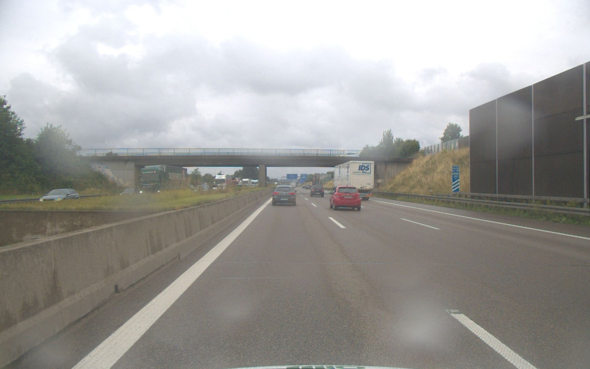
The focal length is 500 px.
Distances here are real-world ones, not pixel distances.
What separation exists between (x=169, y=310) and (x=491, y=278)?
537cm

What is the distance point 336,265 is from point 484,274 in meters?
2.72

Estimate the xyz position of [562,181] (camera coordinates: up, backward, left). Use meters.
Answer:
(0.01, -25.71, -13.61)

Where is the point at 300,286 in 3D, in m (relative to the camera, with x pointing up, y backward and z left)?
(-1.56, -7.75, -0.02)

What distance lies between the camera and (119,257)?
6610mm

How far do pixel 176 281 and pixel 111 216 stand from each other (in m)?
3.08

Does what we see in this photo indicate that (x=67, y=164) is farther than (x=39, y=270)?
Yes

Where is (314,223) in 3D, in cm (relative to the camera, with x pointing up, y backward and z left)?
(-166, -2053, -61)

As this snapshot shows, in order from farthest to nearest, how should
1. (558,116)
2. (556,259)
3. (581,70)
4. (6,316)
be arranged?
1. (558,116)
2. (581,70)
3. (556,259)
4. (6,316)

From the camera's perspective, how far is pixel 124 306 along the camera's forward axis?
6333 mm

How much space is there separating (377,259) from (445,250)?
2.34m

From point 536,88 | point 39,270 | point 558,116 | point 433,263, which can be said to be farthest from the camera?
point 536,88

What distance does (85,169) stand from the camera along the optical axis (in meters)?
78.2

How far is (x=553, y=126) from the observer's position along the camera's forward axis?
26514 mm

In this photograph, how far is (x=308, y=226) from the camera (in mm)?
19182

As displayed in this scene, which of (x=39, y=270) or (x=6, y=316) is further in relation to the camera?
(x=39, y=270)

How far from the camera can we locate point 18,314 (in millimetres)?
4138

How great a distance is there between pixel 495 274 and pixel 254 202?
25908 mm

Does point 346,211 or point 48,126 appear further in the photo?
point 48,126

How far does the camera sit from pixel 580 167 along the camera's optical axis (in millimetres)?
24097

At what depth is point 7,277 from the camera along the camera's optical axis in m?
4.03

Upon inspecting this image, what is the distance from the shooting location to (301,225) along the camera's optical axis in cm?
1947

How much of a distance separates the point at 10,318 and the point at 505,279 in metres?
7.30
